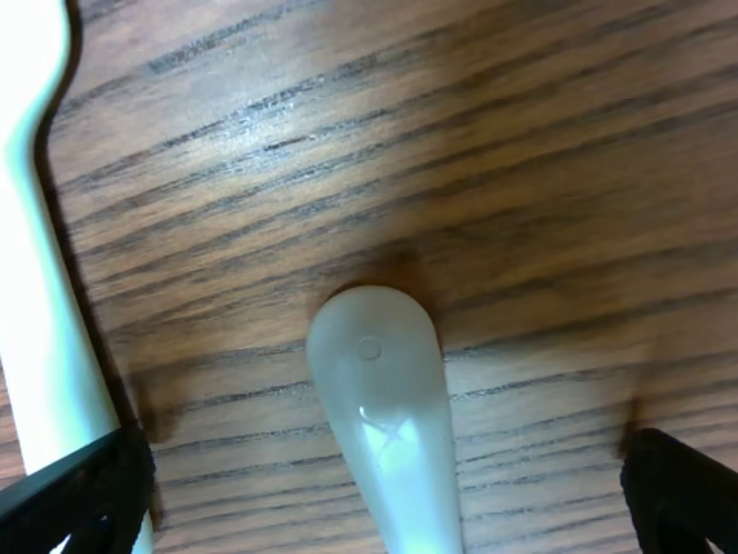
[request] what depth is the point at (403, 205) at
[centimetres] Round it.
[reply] Roughly 8 cm.
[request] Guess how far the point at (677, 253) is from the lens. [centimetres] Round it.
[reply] I'd say 8 cm.
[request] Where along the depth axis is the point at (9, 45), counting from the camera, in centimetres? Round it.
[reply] The point at (9, 45) sits about 7 cm away.
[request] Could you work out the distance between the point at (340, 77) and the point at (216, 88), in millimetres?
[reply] Looks like 18 mm.
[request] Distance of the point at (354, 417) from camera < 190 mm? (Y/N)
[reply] Y
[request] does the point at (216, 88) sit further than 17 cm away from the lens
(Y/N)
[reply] N
